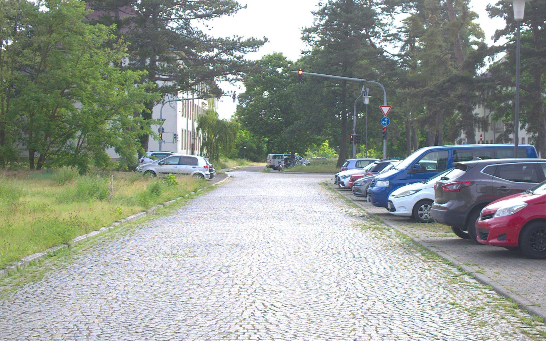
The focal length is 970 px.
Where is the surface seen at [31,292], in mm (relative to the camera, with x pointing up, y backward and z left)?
(-1451, -11341, 2788)

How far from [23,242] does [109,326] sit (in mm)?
7008

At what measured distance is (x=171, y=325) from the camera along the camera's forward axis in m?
8.89

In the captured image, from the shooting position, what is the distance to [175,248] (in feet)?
53.4

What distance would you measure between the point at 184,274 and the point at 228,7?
5838 centimetres

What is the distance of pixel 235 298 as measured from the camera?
1063cm

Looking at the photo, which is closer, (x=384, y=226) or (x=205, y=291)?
(x=205, y=291)

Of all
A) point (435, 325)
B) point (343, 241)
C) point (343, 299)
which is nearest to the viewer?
point (435, 325)

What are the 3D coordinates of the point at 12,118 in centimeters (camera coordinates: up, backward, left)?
(232, -4627, 1227)

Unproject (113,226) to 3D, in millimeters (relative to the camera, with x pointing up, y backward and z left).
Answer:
(-1228, -20160, 3270)

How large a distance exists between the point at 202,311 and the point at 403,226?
14.7m

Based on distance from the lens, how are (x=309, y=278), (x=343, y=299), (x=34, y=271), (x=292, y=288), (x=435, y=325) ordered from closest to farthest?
(x=435, y=325), (x=343, y=299), (x=292, y=288), (x=309, y=278), (x=34, y=271)

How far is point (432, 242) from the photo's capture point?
19.3 metres

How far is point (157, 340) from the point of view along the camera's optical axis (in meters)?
8.11

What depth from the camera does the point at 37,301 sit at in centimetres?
1045

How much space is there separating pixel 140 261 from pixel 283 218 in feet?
34.0

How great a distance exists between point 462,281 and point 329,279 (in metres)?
2.00

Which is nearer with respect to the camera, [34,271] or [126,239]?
[34,271]

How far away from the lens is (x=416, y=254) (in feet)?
55.2

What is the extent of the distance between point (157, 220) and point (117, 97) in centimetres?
2404

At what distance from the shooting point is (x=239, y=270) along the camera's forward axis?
522 inches

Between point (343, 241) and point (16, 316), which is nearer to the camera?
point (16, 316)

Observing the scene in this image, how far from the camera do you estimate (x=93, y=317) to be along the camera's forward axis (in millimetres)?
9423
